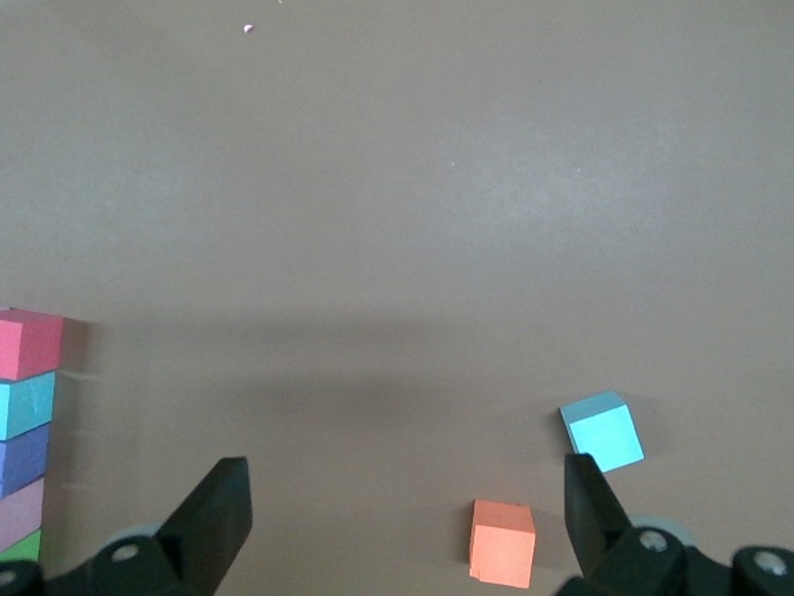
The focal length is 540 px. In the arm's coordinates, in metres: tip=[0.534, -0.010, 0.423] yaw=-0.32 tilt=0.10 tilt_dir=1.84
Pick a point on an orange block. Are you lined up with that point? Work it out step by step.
Orange block: pixel (503, 533)
Spot straight below the gripper: (452, 308)
Error right in the picture ≈ 0.052 m
Error up in the picture ≈ -0.228 m
Picture right, in the arm's axes = (cos(yaw), sin(yaw)) = (cos(-0.32), sin(-0.32)) = (0.949, -0.315)
Picture up, in the arm's axes = (-sin(yaw), cos(yaw)) = (0.315, 0.949)
Move = error right · picture right + error up · picture up = 0.052 · (0.949, -0.315) + (-0.228) · (0.315, 0.949) = (-0.022, -0.233) m
Target = tip + move = (0.534, -0.010) + (-0.022, -0.233) = (0.512, -0.243) m
Distance to move = √((-0.022)² + (-0.233)²) = 0.234 m
Lined up (within 0.02 m)? 0.234 ≥ 0.02, so no
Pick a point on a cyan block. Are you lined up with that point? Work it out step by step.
Cyan block: pixel (598, 422)
Spot straight below the gripper: (452, 308)
Error right in the picture ≈ 0.148 m
Error up in the picture ≈ -0.110 m
Picture right, in the arm's axes = (cos(yaw), sin(yaw)) = (cos(-0.32), sin(-0.32)) = (0.949, -0.315)
Picture up, in the arm's axes = (-sin(yaw), cos(yaw)) = (0.315, 0.949)
Move = error right · picture right + error up · picture up = 0.148 · (0.949, -0.315) + (-0.110) · (0.315, 0.949) = (0.106, -0.151) m
Target = tip + move = (0.534, -0.010) + (0.106, -0.151) = (0.640, -0.161) m
Distance to move = √(0.106² + (-0.151)²) = 0.184 m
Lined up (within 0.02 m)? 0.184 ≥ 0.02, so no
